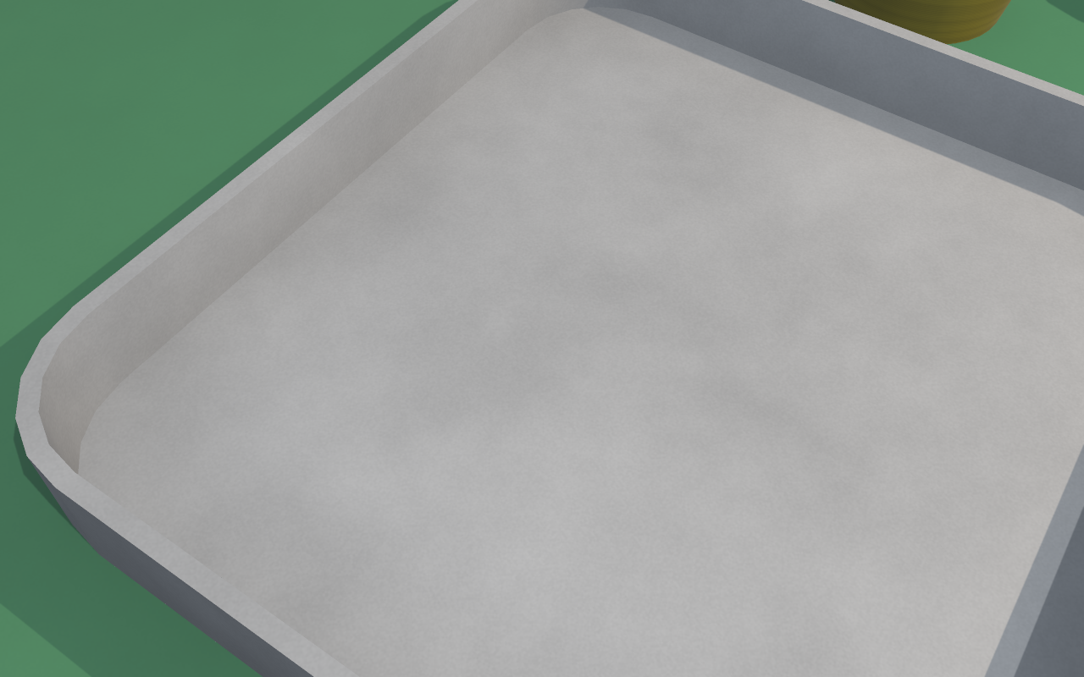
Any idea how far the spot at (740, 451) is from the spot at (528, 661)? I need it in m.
about 0.074 meters
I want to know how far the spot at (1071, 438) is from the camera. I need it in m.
about 0.265 meters
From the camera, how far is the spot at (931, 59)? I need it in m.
about 0.321 meters
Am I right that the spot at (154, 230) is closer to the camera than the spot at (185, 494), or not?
no
